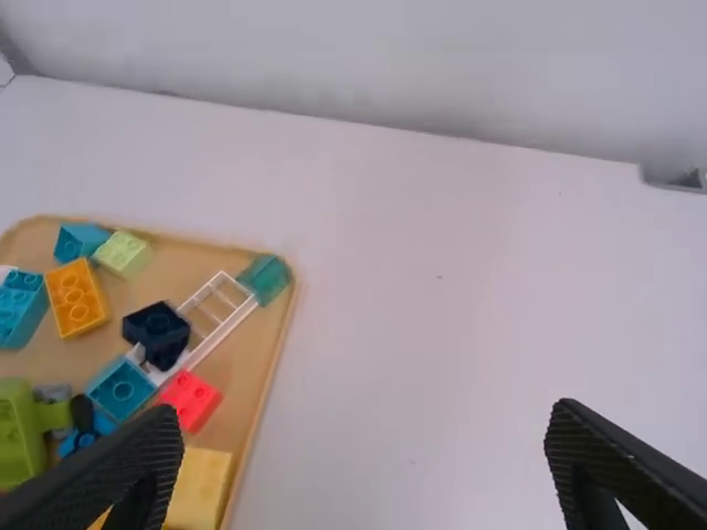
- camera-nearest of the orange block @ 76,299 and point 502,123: The orange block @ 76,299.
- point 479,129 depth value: 48.4 centimetres.
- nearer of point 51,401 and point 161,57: Point 51,401.
